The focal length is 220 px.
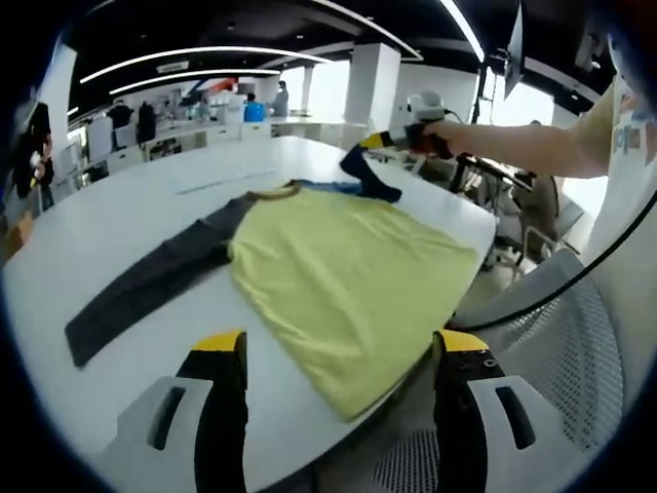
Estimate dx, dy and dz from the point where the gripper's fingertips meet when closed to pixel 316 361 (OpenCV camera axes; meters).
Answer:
(-0.016, 0.053, 0.049)

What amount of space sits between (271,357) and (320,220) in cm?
24.7

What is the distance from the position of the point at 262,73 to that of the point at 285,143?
640.0cm

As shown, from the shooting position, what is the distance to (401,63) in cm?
348.4

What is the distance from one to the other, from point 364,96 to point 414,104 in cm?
408.2

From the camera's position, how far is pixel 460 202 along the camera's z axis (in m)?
0.580

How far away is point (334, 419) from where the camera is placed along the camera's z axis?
0.131m

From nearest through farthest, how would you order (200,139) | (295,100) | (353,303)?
(353,303), (200,139), (295,100)

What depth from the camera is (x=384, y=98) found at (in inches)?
140.92

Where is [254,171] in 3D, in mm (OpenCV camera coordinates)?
(-245, -213, 580)

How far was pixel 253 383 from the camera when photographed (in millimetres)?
146

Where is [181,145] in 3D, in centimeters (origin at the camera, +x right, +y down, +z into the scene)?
(-335.0, -210.5, 341.3)

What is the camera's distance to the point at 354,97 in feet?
11.959

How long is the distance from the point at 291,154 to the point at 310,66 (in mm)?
5916

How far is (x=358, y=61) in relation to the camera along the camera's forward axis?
3.175 metres

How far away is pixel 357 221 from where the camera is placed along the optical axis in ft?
1.249

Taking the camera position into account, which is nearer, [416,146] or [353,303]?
[353,303]

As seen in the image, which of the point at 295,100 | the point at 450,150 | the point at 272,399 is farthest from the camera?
the point at 295,100

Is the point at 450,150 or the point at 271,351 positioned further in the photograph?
the point at 450,150

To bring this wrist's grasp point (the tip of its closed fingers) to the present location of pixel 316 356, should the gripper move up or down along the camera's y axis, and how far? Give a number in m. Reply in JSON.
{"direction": "down", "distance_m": 0.051}

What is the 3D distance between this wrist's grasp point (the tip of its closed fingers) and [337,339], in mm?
79

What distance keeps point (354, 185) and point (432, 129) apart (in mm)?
242

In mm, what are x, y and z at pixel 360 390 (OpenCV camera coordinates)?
(19, 123, 152)

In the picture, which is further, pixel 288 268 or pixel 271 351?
pixel 288 268

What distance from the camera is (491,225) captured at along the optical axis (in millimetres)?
485

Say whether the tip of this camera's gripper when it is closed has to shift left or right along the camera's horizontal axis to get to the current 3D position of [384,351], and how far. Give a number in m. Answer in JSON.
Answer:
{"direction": "right", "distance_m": 0.047}
